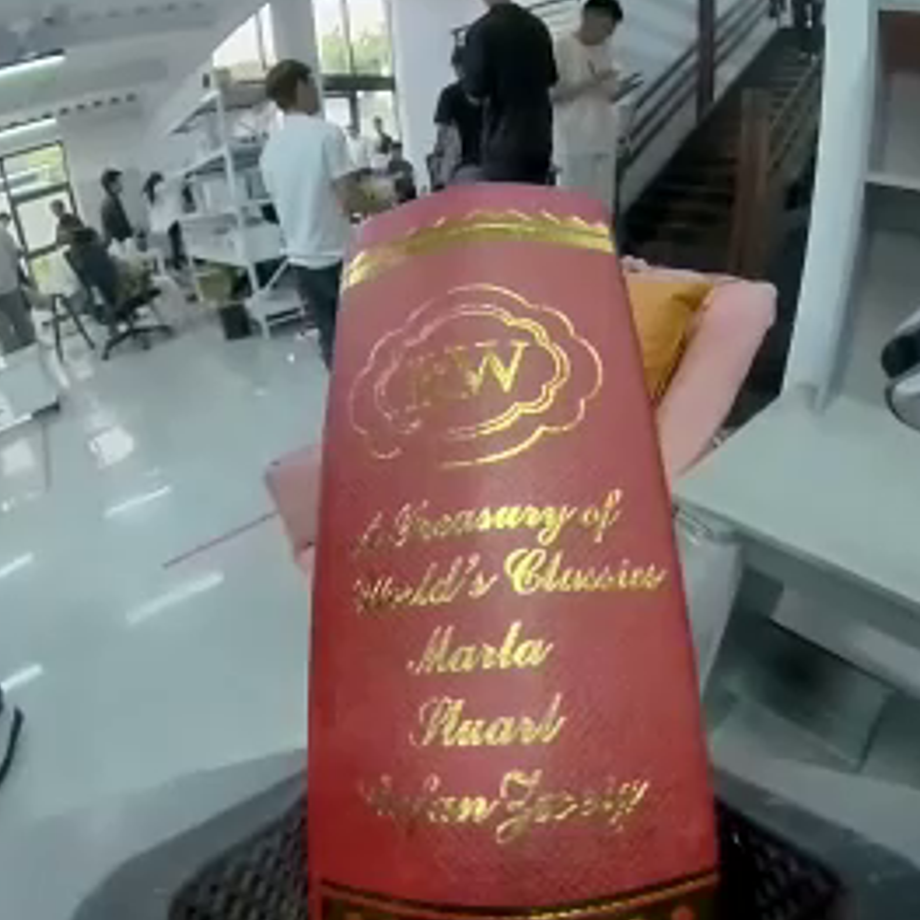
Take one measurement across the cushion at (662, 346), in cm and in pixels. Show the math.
Actual span ≈ 18.4 cm
Opposite edges: (659, 397), (668, 278)
Apparent span = sqrt((668 - 659)^2 + (397 - 278)^2) = 119 px
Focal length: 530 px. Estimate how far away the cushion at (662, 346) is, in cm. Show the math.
Depth = focal length * actual span / apparent span = 530 * 18.4 / 119 = 81.9 cm
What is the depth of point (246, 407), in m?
2.736
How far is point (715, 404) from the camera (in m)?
0.734
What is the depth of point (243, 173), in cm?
341.4
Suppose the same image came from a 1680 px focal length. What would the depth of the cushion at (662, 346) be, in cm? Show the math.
Depth = focal length * actual span / apparent span = 1680 * 18.4 / 119 = 259.8 cm
